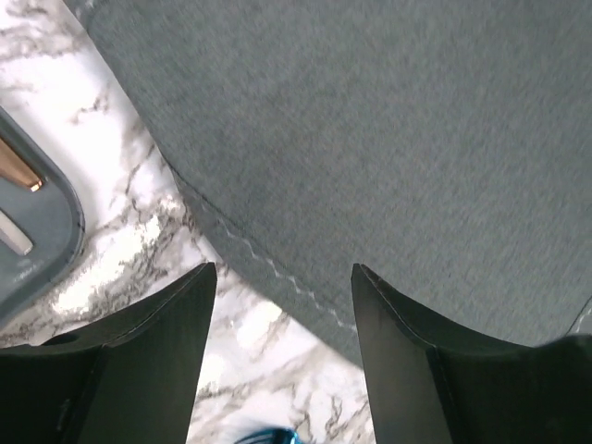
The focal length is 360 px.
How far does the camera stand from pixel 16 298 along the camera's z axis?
0.22 meters

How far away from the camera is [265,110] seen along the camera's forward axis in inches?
9.90

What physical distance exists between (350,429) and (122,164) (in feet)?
0.86

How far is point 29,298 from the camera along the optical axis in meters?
0.22

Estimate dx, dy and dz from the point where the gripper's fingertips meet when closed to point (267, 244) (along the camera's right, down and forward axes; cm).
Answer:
(-1.6, -0.6, 11.0)

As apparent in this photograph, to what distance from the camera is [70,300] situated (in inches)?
9.01

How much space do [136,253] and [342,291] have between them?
0.491 ft

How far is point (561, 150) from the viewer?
324 mm

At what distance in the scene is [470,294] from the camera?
309 mm

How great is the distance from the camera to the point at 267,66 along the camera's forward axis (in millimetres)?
250

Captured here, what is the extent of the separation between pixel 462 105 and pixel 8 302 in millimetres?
349

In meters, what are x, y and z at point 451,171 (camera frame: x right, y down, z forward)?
(0.125, -0.045, 0.295)

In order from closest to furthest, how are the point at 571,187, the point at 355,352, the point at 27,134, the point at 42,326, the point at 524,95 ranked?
the point at 27,134 < the point at 42,326 < the point at 355,352 < the point at 524,95 < the point at 571,187

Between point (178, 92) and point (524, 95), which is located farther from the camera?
point (524, 95)

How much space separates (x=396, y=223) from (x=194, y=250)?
154 millimetres

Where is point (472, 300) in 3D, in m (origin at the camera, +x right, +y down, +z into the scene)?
(0.150, 0.064, 0.310)

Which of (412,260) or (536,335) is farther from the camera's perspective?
(536,335)

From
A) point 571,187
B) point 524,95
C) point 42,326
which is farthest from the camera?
point 571,187

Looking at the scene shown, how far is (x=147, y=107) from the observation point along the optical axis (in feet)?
0.76

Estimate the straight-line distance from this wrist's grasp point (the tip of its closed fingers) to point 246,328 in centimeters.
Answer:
12.8

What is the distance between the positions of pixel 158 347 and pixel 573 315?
397mm

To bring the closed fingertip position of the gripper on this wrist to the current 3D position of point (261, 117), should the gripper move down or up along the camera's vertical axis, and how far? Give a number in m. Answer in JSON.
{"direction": "up", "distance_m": 0.095}

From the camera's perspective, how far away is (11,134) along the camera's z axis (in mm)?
202

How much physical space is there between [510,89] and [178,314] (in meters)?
0.33

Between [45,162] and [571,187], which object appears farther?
[571,187]

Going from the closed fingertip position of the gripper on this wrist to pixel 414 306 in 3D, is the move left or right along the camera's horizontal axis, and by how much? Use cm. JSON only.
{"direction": "right", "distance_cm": 3.8}

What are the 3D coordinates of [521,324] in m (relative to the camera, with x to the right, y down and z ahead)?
(0.203, 0.089, 0.326)
